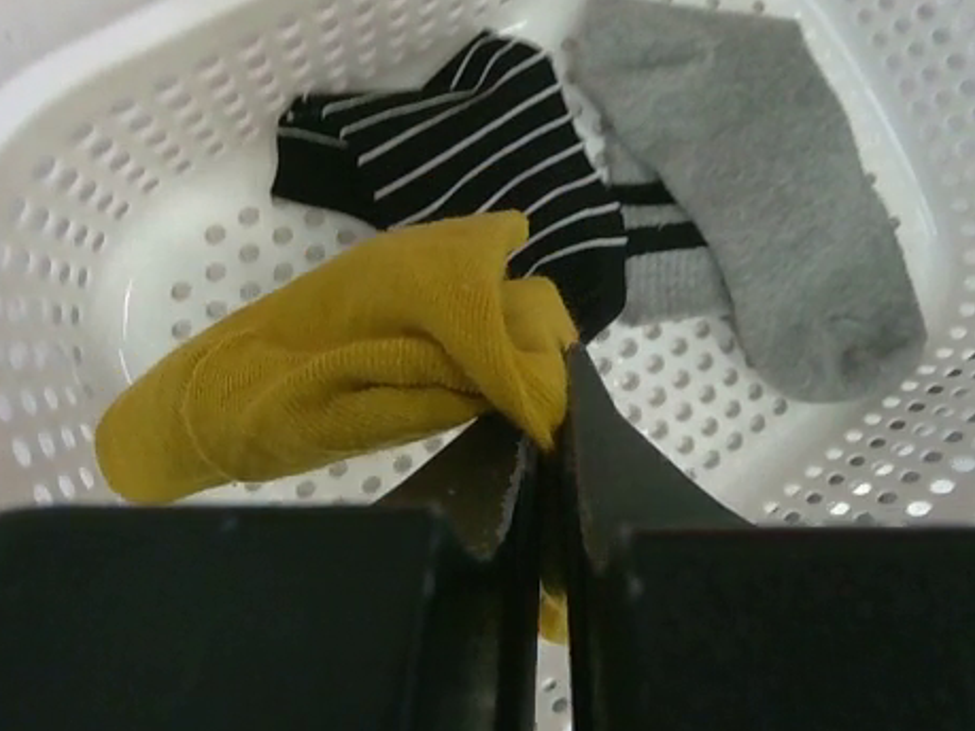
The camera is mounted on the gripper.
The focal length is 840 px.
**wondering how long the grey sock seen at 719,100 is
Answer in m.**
0.174 m

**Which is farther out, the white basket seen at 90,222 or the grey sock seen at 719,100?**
the grey sock

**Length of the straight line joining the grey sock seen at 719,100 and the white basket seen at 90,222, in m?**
0.215 m

